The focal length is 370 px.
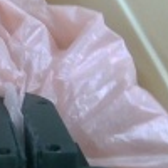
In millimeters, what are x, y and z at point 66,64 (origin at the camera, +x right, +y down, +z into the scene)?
(-7, -7, 139)

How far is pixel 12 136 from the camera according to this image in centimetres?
8.5

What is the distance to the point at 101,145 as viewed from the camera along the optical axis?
0.115m

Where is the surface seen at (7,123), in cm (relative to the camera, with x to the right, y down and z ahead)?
(-1.9, 1.0, 9.1)

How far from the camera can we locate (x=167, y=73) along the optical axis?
16.8 centimetres

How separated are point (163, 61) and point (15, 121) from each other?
3.52 inches

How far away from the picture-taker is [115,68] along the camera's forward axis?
5.64 inches

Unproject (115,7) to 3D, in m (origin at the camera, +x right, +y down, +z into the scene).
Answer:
(0.014, -0.037, 0.189)

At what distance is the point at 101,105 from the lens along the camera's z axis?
0.411 ft

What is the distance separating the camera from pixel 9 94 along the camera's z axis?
4.56 inches

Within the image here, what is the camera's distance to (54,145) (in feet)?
0.268

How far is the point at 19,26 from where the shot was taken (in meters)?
0.156

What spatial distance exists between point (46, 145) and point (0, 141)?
10 mm

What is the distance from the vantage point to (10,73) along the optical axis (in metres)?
0.129

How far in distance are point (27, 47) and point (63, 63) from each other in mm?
16
